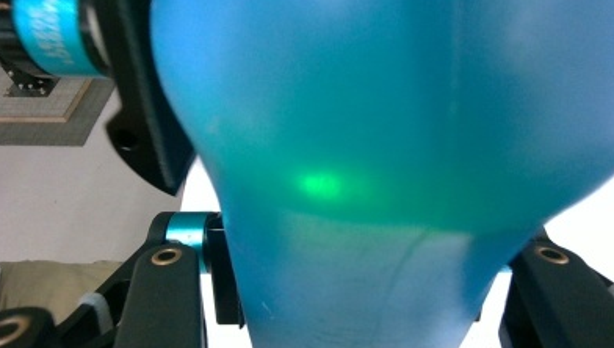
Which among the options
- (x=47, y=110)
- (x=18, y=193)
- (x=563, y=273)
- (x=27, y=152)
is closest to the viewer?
(x=563, y=273)

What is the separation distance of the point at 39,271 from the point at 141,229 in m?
0.68

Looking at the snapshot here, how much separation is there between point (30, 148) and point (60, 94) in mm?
301

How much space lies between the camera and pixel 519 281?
2.80 inches

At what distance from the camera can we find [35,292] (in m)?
0.36

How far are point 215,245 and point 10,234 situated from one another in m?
1.30

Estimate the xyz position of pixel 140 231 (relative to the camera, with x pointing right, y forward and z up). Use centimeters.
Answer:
(-51.1, 102.9, -17.5)

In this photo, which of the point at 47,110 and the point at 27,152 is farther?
the point at 47,110

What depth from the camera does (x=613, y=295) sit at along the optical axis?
0.204ft

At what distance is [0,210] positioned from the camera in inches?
42.16

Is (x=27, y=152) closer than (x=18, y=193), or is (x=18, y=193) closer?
(x=18, y=193)

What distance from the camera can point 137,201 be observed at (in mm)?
1094

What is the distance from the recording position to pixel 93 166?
118.1 centimetres

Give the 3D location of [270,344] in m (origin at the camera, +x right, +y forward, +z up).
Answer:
(-0.009, 0.081, -0.041)

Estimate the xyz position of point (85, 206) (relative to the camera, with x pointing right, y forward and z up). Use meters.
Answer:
(-0.719, 1.084, -0.104)

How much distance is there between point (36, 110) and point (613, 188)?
68.92 inches

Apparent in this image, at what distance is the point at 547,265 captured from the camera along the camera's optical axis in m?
0.07

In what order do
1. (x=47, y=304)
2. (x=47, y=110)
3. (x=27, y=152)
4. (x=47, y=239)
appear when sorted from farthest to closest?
1. (x=47, y=110)
2. (x=27, y=152)
3. (x=47, y=239)
4. (x=47, y=304)

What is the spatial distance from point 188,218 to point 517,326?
79 millimetres

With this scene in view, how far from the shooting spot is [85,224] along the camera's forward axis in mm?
1041

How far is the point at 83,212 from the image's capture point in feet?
3.51

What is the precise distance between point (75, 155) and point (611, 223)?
1435 mm

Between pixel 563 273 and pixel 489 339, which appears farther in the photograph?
pixel 489 339
